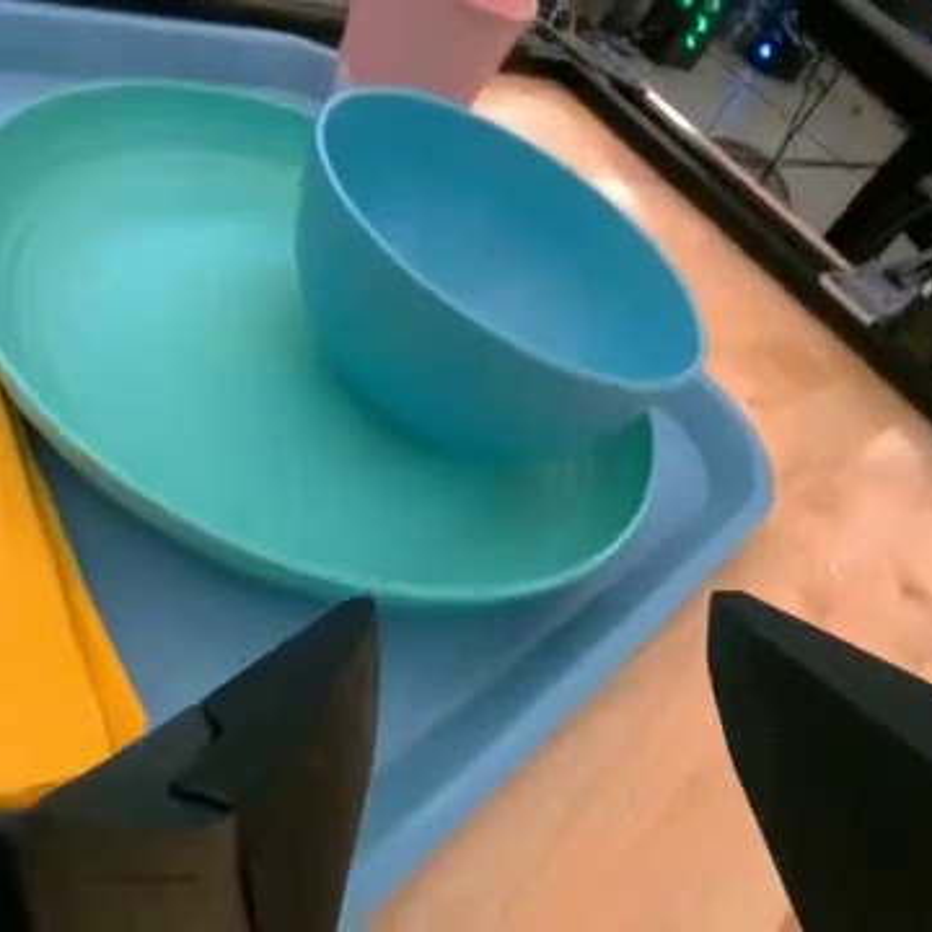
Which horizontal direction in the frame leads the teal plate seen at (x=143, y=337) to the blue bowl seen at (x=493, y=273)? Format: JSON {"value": "right"}
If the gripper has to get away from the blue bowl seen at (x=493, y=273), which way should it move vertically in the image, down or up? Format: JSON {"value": "down"}
